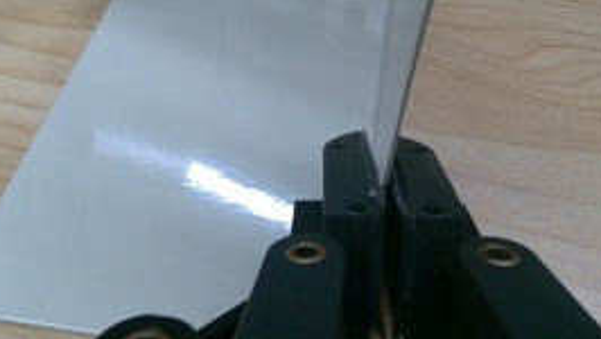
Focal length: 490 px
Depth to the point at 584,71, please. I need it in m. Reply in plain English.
Around 0.141 meters.

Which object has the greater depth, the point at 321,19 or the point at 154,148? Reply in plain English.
The point at 321,19 is the farther one.

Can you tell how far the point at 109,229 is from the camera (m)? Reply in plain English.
That's 0.117 meters.

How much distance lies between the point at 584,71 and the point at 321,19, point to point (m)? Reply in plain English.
Approximately 0.081 meters.

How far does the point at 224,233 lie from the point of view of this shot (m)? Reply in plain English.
Its depth is about 0.116 meters.

